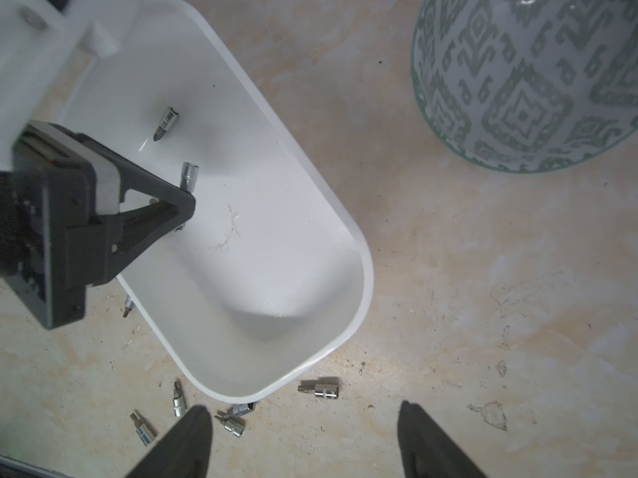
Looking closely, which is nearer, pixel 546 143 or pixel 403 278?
pixel 546 143

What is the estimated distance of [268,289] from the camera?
24.7 centimetres

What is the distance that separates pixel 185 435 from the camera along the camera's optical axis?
0.073m

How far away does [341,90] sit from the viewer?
217 mm

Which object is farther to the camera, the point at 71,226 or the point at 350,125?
the point at 350,125

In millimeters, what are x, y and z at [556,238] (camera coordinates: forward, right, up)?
(196, 160, 0)

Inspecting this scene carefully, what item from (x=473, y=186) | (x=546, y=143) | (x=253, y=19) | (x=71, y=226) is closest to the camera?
(x=71, y=226)

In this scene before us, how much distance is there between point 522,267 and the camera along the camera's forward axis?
0.662 feet

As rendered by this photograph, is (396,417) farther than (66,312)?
Yes

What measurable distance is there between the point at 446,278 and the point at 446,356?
0.058m

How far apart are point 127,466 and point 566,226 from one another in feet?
1.628

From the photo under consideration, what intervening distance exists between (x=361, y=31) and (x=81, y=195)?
20.5 cm

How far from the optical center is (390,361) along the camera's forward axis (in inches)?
9.02

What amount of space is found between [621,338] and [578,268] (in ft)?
0.171

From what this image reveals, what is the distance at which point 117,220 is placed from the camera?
121mm

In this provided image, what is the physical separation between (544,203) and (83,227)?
26.2cm

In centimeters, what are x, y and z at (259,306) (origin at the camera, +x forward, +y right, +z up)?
(25.0, -5.6, -5.9)

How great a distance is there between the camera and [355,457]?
0.804ft

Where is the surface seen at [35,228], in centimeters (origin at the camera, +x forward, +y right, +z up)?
(9.9, -10.8, 0.4)

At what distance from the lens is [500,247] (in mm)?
204

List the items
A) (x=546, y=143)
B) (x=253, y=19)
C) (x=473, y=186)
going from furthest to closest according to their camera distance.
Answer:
(x=253, y=19), (x=473, y=186), (x=546, y=143)

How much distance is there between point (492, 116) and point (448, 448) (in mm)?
189

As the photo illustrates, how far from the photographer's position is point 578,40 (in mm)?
170
